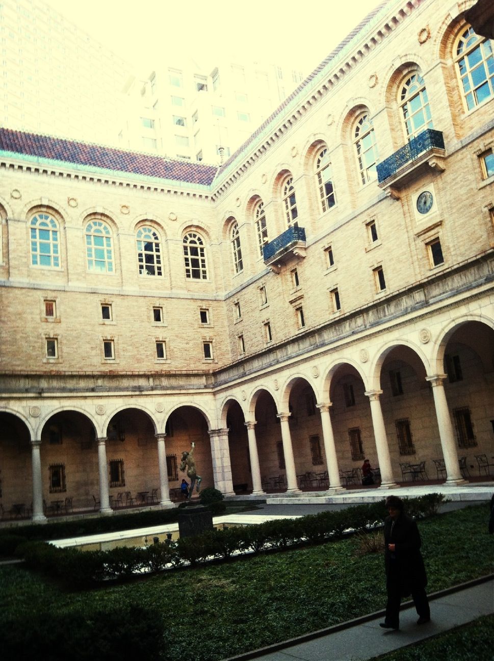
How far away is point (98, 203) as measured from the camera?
39.2 m

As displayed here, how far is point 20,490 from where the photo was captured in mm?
34406

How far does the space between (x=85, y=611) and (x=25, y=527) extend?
17.3 metres

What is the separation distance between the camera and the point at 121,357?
37.5 metres

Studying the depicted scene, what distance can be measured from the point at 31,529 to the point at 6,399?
915cm

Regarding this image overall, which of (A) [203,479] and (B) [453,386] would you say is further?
(A) [203,479]

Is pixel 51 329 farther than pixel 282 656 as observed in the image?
Yes

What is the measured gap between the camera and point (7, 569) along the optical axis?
1550 cm

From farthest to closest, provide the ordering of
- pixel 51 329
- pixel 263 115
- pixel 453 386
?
pixel 263 115 → pixel 51 329 → pixel 453 386

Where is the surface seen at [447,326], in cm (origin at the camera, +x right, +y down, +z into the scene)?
(721, -14, 2172)

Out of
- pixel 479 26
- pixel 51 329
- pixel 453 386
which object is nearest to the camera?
pixel 479 26

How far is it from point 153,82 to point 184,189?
42.3 meters

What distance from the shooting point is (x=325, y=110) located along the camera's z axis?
32875 millimetres

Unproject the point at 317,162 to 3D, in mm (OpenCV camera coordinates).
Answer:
(4060, -9624, 34688)

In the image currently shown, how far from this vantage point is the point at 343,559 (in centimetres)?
1151

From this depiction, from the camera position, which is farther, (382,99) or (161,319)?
(161,319)

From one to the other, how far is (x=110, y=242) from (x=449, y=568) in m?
34.0

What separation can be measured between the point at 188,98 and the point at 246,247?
1703 inches

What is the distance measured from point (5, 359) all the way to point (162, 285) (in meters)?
11.3

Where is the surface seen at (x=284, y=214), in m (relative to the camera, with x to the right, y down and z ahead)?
(2.30, -7.13, 37.38)

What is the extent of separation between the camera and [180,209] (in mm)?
42344

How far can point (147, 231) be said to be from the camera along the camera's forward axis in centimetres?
4125

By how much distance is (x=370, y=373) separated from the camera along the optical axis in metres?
25.2
